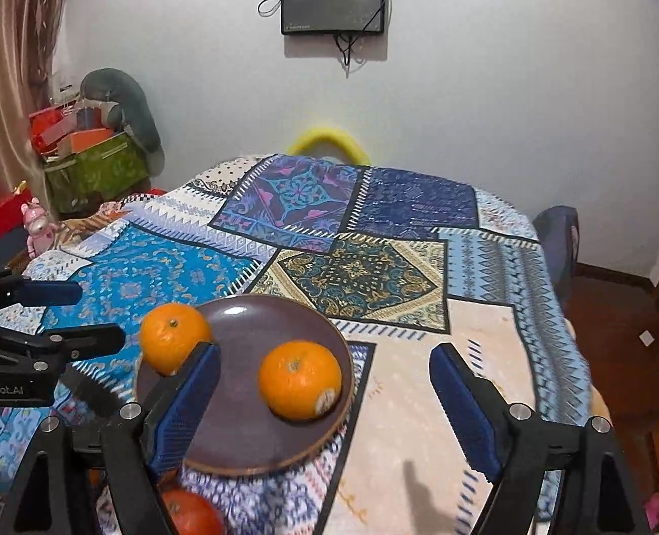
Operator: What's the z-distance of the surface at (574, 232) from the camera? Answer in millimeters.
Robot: Around 1031 mm.
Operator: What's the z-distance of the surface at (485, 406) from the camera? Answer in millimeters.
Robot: Around 64 mm.
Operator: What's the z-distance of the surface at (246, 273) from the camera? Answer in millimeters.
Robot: Around 403 mm.
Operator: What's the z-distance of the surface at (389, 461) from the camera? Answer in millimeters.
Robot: Around 205 mm.
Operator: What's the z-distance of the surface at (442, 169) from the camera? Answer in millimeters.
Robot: Around 1227 mm.
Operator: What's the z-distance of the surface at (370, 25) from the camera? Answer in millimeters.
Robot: Around 873 mm.
